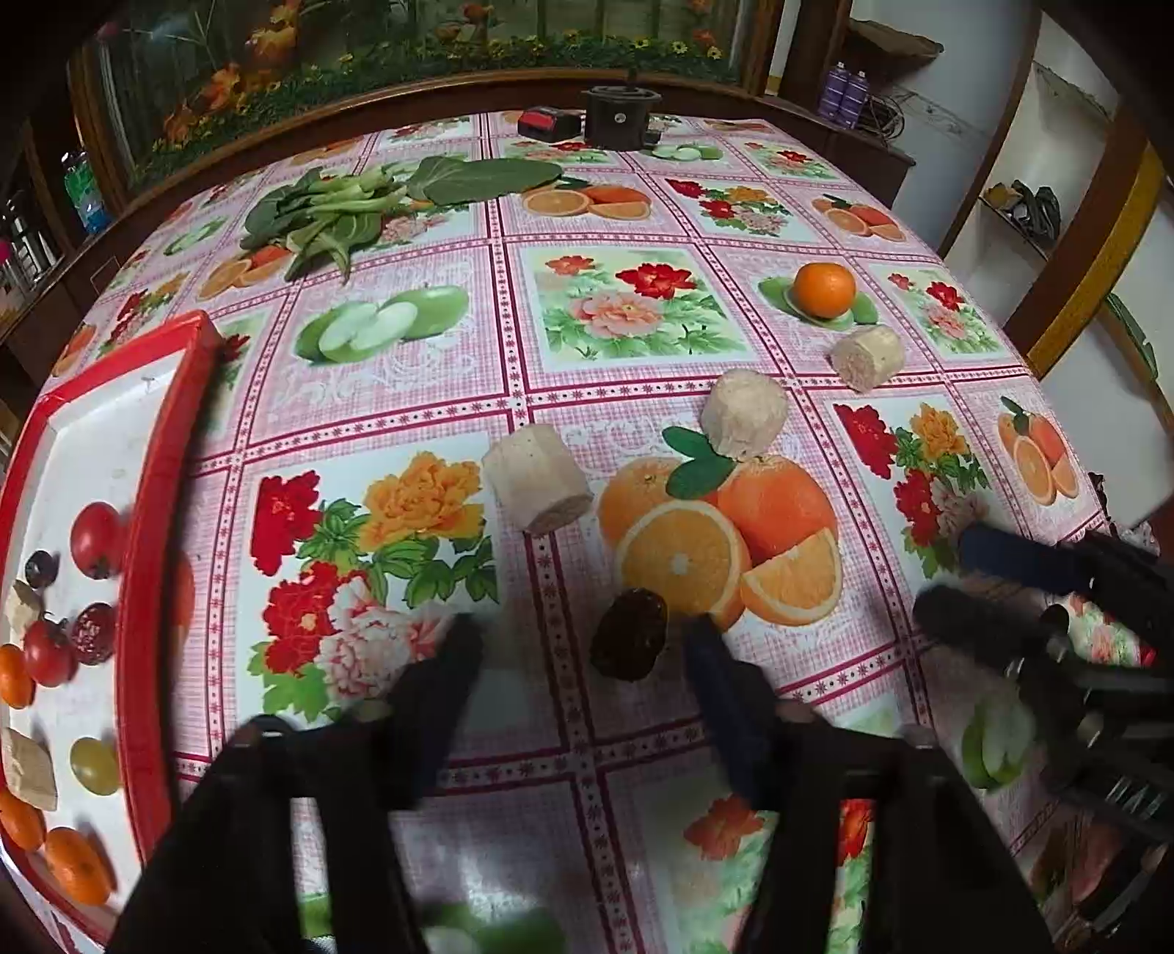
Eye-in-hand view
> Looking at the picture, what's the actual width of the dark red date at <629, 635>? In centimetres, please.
~1.8 cm
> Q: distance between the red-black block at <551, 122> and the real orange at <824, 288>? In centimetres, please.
~30.8 cm
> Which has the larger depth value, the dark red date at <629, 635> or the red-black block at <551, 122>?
The red-black block
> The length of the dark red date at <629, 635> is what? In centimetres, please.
~2.6 cm
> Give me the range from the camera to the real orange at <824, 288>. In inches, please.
~7.4 in
